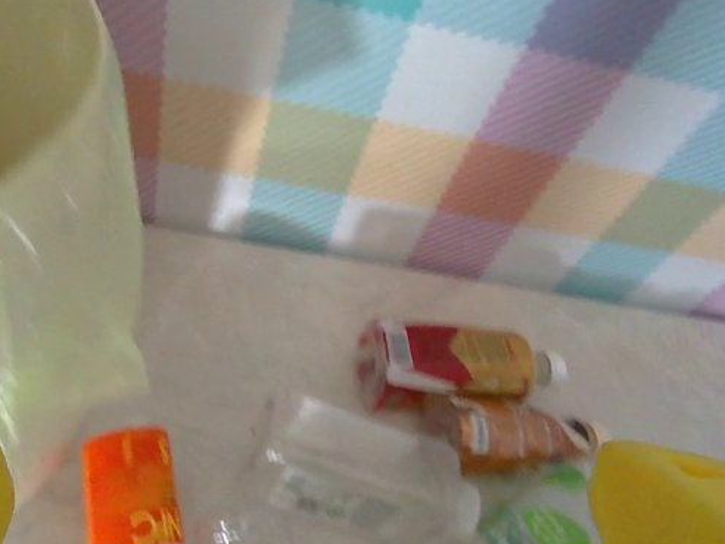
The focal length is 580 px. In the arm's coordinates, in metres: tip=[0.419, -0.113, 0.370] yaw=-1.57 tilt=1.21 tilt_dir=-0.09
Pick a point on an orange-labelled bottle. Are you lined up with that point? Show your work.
Orange-labelled bottle: pixel (131, 494)
Going straight down, the gripper lands: below the picture
Error right in the picture ≈ -0.034 m
Error up in the picture ≈ 0.096 m
Picture right, in the arm's axes = (cos(yaw), sin(yaw)) = (cos(-1.57), sin(-1.57)) = (0.001, -1.000)
Picture up, in the arm's axes = (-sin(yaw), cos(yaw)) = (1.000, 0.001)
Move = error right × picture right + error up × picture up = -0.034 × (0.001, -1.000) + 0.096 × (1.000, 0.001) = (0.096, 0.034) m
Target = tip + move = (0.419, -0.113) + (0.096, 0.034) = (0.515, -0.079) m
Distance to move = √(0.096² + 0.034²) = 0.102 m
Lined up (within 0.02 m)? 0.102 ≥ 0.02, so no
